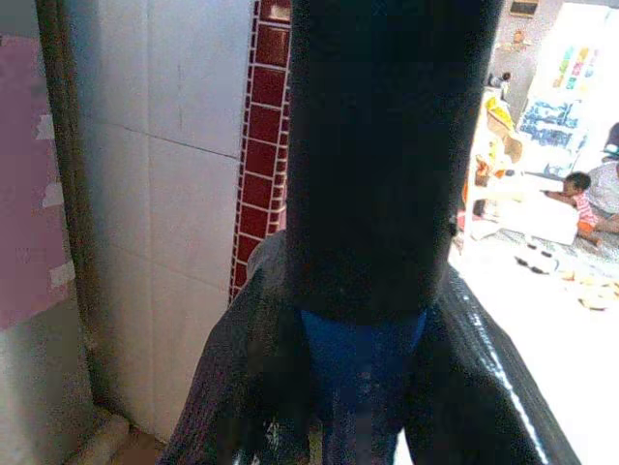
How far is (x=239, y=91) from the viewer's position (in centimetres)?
55.1

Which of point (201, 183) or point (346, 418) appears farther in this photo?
point (201, 183)

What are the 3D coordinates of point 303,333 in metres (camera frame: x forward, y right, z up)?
(0.062, -0.001, -0.017)

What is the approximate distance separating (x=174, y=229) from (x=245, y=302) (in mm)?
664

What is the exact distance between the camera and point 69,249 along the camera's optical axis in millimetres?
665

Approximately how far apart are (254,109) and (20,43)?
0.310 metres

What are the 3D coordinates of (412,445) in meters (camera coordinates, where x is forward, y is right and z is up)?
(0.066, 0.017, -0.037)

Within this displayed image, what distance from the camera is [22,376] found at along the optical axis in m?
0.645

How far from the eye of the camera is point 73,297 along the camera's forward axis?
0.700 m

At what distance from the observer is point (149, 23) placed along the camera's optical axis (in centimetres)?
58.3

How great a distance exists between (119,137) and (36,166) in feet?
0.473

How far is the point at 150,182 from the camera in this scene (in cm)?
68.0

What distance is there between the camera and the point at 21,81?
52.6 centimetres

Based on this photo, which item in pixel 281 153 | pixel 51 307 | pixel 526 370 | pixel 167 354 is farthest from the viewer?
pixel 167 354

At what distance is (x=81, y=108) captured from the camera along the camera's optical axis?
2.249 feet

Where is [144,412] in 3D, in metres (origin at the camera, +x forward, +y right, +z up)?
(0.912, -0.385, -0.432)

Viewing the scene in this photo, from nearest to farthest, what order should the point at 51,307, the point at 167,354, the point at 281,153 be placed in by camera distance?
the point at 281,153 → the point at 51,307 → the point at 167,354

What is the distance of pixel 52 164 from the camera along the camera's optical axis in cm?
59.4

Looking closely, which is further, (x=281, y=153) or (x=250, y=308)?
(x=281, y=153)

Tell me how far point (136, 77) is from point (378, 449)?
67.9cm

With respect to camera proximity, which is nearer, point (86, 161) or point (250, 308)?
point (250, 308)

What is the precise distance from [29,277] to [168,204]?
0.230 meters
